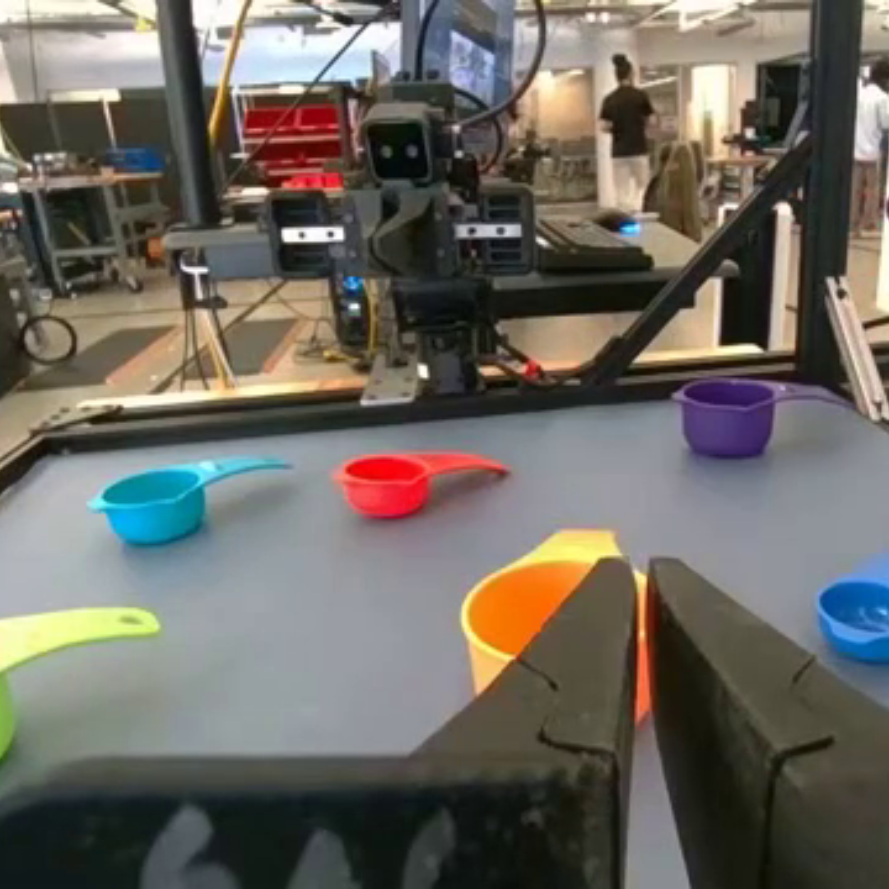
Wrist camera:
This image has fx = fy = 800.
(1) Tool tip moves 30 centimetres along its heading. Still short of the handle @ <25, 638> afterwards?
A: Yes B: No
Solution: B
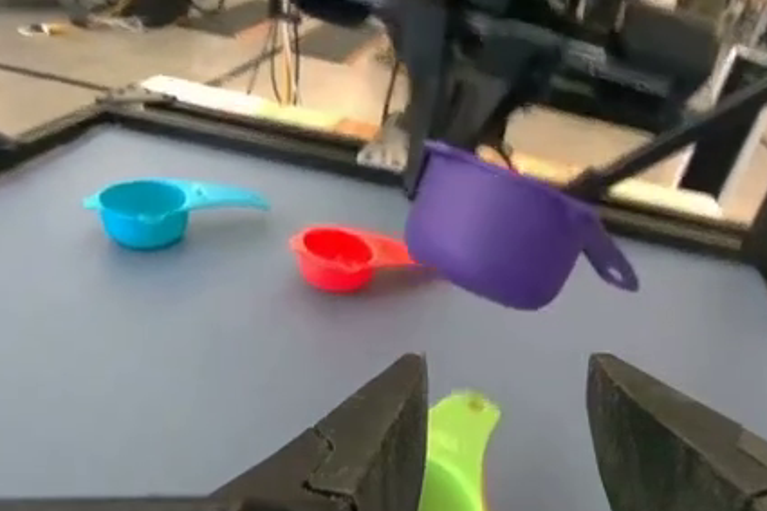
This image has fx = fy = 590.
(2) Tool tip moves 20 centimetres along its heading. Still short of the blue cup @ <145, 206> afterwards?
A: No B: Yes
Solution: B
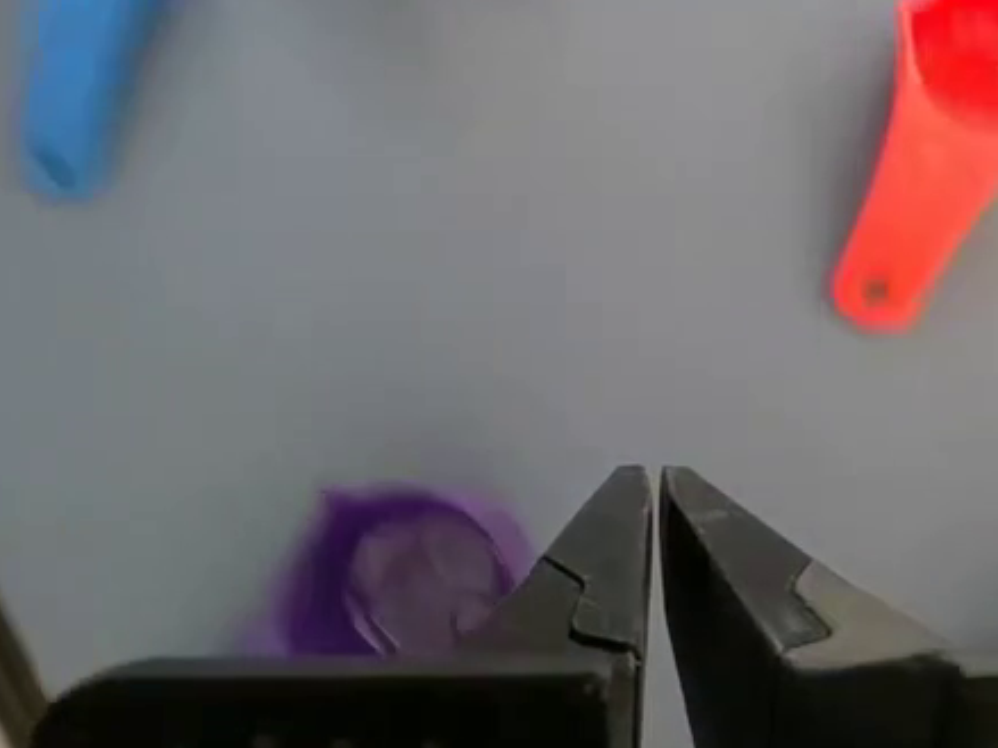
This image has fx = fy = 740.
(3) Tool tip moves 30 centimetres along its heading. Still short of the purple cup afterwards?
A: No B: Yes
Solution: A
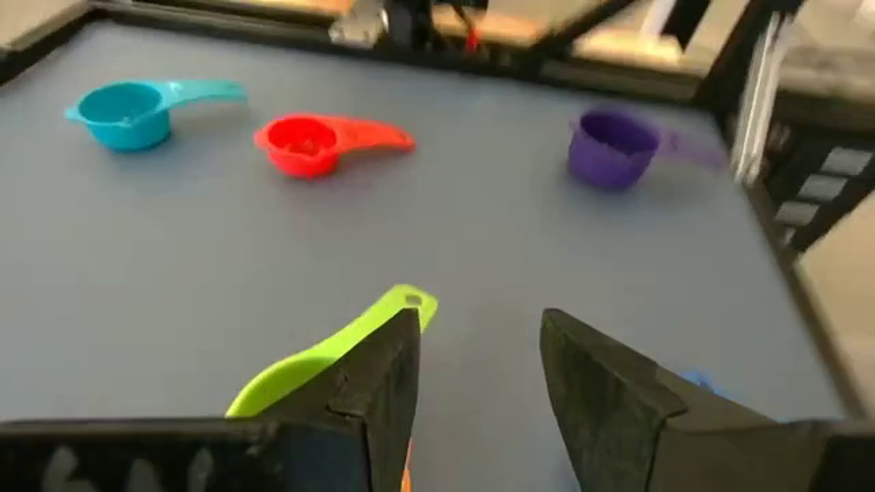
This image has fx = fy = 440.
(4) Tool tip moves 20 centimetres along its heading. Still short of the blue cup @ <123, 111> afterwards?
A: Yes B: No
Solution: A
